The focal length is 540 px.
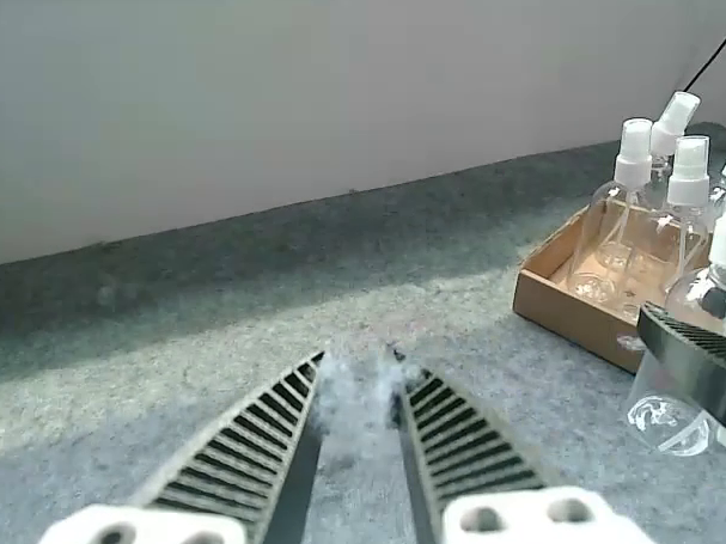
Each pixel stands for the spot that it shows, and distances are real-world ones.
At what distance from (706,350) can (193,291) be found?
1.189 feet

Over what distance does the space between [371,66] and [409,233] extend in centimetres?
15.6

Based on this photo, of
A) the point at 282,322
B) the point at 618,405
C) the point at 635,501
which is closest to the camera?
the point at 635,501

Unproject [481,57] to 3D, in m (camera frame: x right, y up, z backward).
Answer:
(0.116, 0.210, -0.530)

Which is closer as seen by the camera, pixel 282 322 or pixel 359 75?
pixel 282 322

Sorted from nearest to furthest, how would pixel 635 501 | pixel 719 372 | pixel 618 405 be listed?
pixel 719 372
pixel 635 501
pixel 618 405

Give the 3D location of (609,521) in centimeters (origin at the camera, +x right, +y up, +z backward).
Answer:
(3.5, -3.5, -7.7)

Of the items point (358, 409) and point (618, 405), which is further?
point (618, 405)

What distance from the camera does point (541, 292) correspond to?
1.283 ft

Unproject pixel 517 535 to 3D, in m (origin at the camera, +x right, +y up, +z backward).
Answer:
(0.021, -0.036, -0.074)

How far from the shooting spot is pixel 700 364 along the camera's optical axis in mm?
195

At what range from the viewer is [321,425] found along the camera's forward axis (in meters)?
0.118

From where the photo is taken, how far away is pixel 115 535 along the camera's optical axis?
0.076 meters

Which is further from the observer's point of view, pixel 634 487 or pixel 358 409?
pixel 634 487

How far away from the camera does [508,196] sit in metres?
0.556

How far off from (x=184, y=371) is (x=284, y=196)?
0.724 ft

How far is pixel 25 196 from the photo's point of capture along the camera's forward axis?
448 mm

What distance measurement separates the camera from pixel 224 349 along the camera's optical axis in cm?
39.3

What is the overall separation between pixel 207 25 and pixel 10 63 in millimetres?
144

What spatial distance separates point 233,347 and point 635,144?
308 millimetres

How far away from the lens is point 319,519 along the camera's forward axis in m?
0.293

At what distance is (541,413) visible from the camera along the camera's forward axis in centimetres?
34.6

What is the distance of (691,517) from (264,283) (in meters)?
0.329
